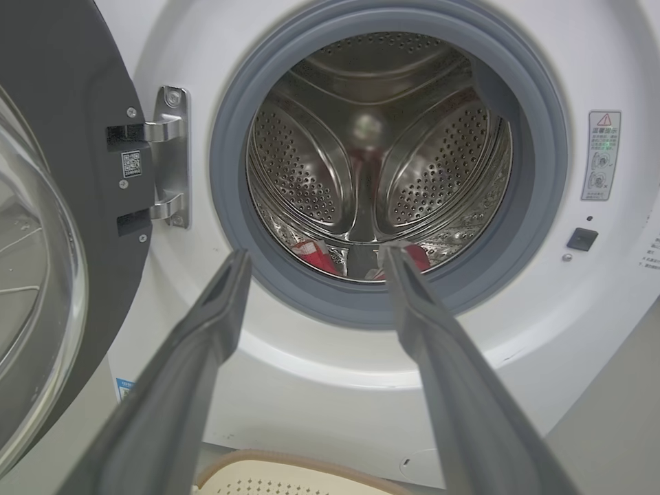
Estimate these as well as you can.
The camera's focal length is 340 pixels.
Query: Estimate how far from the lens point [423, 171] is. (Unit: mm) A rough figure will do.
Result: 710 millimeters
Query: Is point [570, 382] nearer the camera than point [88, 64], or is it the reverse?
Result: point [88, 64]
Query: Which is the more distant of point [291, 258] and point [372, 163]?
Result: point [372, 163]
Query: i need the depth for point [146, 148]
(Unit: mm) A rough figure will do.
Result: 279 millimeters
Query: Is it more than 700 millimeters from the camera to point [155, 56]? Yes or no?
Result: no
Query: Point [372, 163] and point [155, 56]: distance in mm? A rough figure will do.
Result: 484 millimeters
